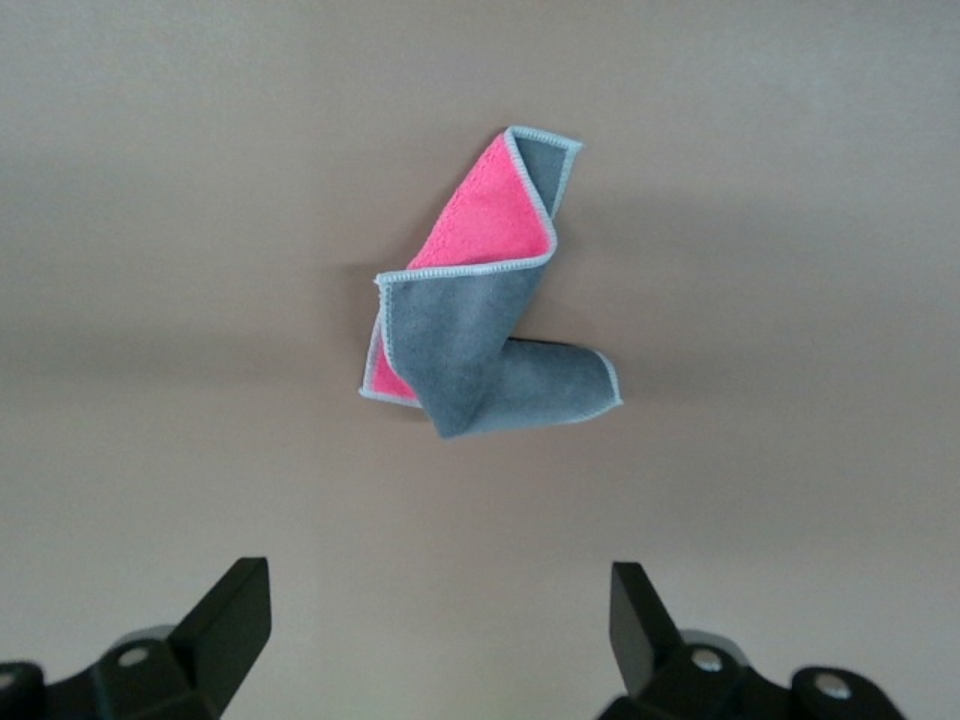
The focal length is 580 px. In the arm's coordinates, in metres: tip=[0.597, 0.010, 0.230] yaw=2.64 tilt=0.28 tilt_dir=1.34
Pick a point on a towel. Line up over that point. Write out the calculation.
Towel: pixel (444, 356)
Where the gripper would land: (436, 349)
Gap right in the image: about 0.005 m
Gap up in the image: about -0.004 m
Image right, in the arm's axes = (cos(yaw), sin(yaw)) = (cos(2.64), sin(2.64)) = (-0.877, 0.481)
Image up, in the arm's axes = (-sin(yaw), cos(yaw)) = (-0.481, -0.877)
Move = gap right * image right + gap up * image up = 0.005 * (-0.877, 0.481) + (-0.004) * (-0.481, -0.877) = (-0.002, 0.006) m
New position = tip + move = (0.597, 0.010) + (-0.002, 0.006) = (0.595, 0.016) m
Distance to move = sqrt((-0.002)^2 + 0.006^2) = 0.006 m
Lined up before moving (within 0.02 m)? 0.006 < 0.02, so yes
